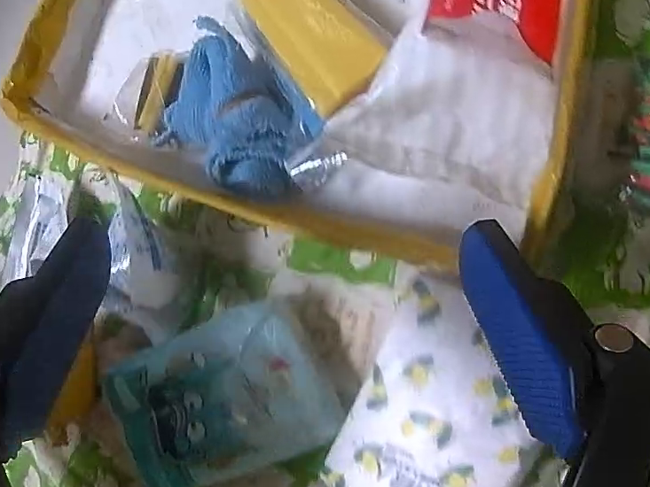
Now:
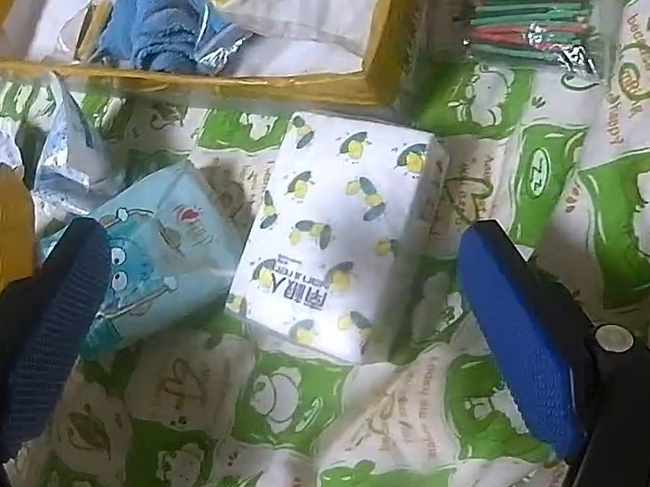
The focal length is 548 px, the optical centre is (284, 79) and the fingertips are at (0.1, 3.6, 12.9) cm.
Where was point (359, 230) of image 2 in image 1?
[484, 434]
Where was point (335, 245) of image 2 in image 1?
[455, 446]
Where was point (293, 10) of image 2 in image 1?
[419, 134]
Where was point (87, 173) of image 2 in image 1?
[154, 299]
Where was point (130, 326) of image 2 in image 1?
[207, 475]
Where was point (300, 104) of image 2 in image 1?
[426, 270]
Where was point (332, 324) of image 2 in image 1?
out of view
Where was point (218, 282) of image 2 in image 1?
[310, 443]
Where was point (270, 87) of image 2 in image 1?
[389, 240]
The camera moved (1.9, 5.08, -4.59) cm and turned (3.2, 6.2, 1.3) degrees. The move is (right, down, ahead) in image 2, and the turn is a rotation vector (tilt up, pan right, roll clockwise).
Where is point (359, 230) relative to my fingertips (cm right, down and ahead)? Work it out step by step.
Match in image 1: (484, 434)
Lens distortion: too large to triangulate
Estimated depth ≈ 15.7 cm
Right of the camera ≈ 2.2 cm
Down from the camera ≈ 4.5 cm
From the fingertips = (right, down, depth) - fingertips = (2.2, 4.5, 15.7) - (0.1, 3.6, 12.9) = (2.1, 0.9, 2.8) cm
Between the fingers? no
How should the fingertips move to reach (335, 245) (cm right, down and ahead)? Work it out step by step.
Match in image 1: (455, 446)
Lens distortion: too large to triangulate
Estimated depth ≈ 15.8 cm
Right of the camera ≈ 1.5 cm
Down from the camera ≈ 5.0 cm
From the fingertips = (right, down, depth) - fingertips = (1.5, 5.0, 15.8) - (0.1, 3.6, 12.9) = (1.4, 1.4, 2.9) cm
Between the fingers? no
